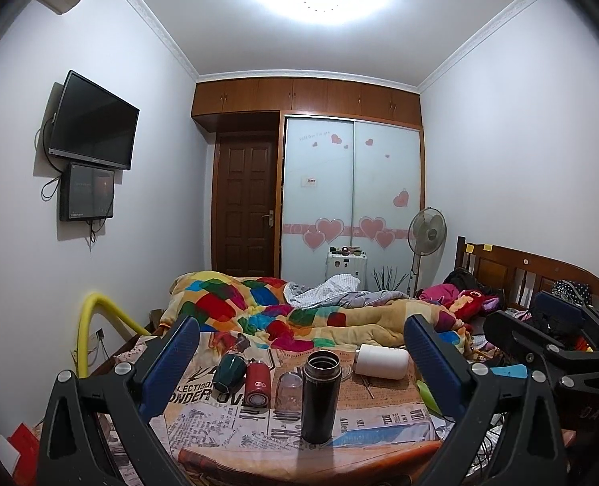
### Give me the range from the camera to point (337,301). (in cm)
114.2 centimetres.

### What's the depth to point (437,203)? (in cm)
209.9 centimetres.

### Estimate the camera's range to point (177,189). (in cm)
221.4 centimetres.

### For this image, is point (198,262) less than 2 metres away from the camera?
No.

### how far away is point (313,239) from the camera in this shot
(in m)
2.456 metres.

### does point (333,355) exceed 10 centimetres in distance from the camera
Yes.

